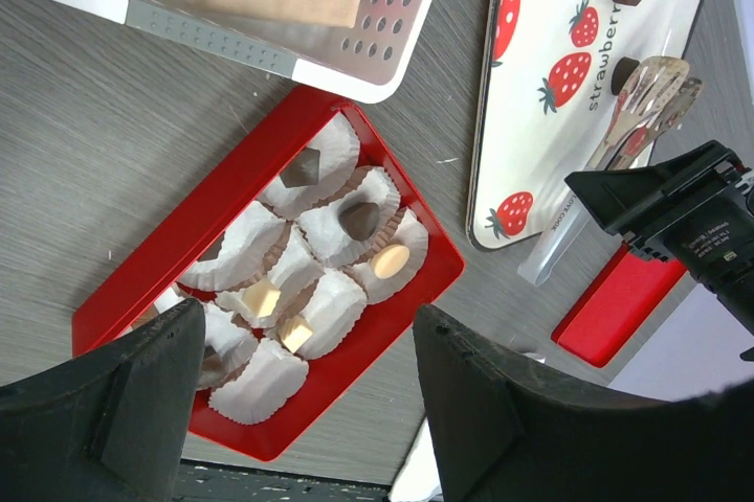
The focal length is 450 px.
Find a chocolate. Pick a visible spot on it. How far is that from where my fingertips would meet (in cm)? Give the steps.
Where the fingertips would meet: at (307, 308), depth ≈ 14.9 cm
Chocolate: at (359, 217), depth ≈ 36.7 cm
Forward = object depth - fingertip depth = 36.7 - 14.9 = 21.8 cm
Right of the fingertips ≈ 3.9 cm
Down from the fingertips ≈ -4.8 cm
Total distance = sqrt(forward^2 + right^2 + down^2) = sqrt(21.8^2 + 3.9^2 + (-4.8)^2) = 22.7 cm
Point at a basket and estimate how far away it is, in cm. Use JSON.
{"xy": [353, 51], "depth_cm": 28.0}
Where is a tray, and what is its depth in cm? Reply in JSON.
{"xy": [273, 143], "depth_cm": 28.6}
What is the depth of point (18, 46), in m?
0.24
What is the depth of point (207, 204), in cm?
29.2
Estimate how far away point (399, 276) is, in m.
0.42
